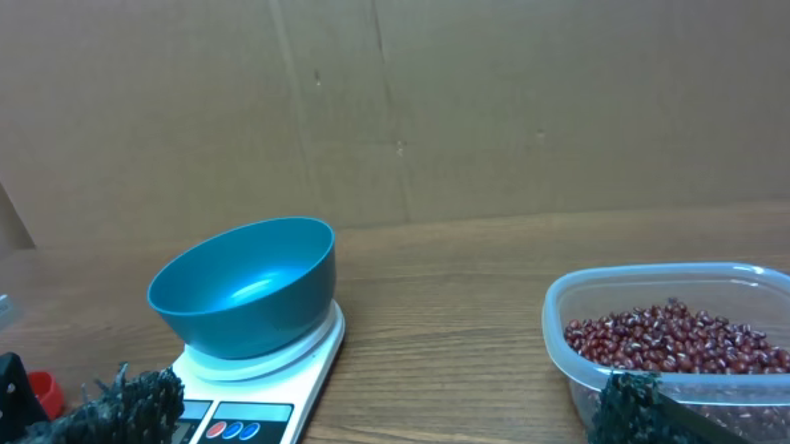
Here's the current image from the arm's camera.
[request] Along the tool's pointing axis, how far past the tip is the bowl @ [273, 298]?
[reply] Estimated 8.1 inches.
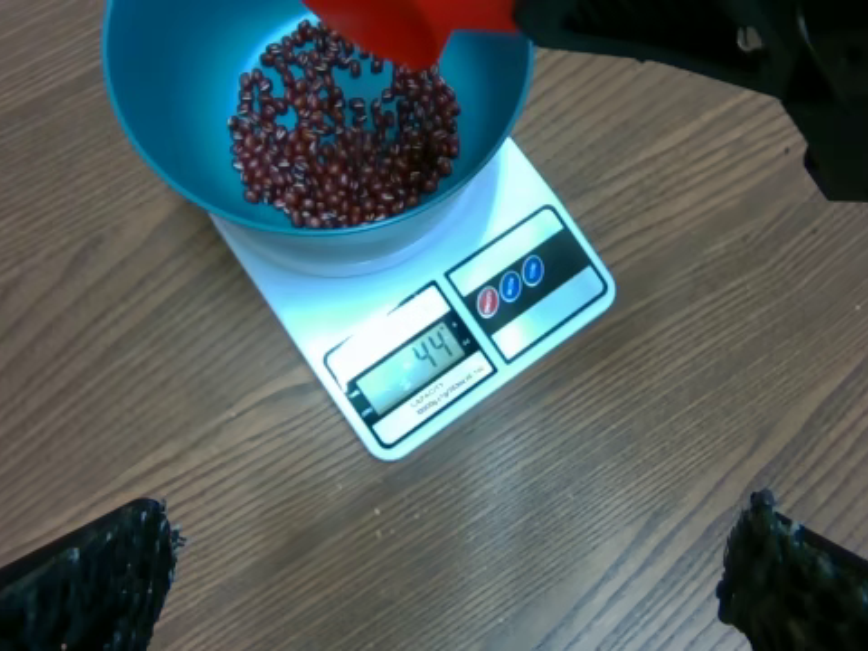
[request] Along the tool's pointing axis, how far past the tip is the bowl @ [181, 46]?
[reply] Estimated 8.6 inches.
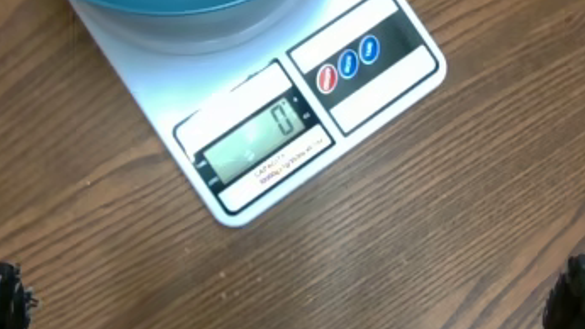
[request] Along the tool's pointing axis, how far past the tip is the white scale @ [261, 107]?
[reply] Estimated 7.5 inches.
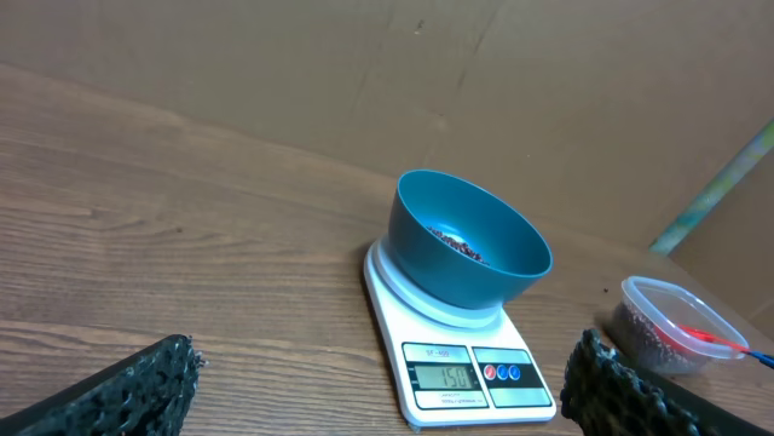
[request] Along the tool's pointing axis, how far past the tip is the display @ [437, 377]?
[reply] Estimated 6.0 inches.
